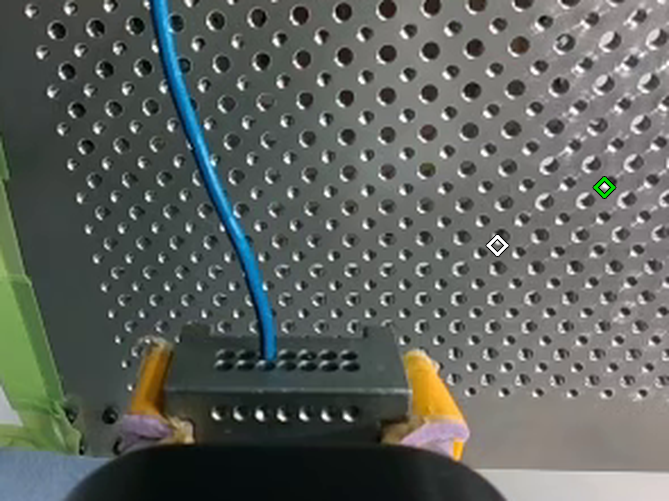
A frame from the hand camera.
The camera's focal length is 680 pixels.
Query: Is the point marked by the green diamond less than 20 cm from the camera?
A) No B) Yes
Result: A
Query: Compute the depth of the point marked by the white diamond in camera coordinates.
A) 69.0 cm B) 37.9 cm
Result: B
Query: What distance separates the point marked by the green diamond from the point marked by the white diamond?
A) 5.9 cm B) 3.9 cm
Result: A
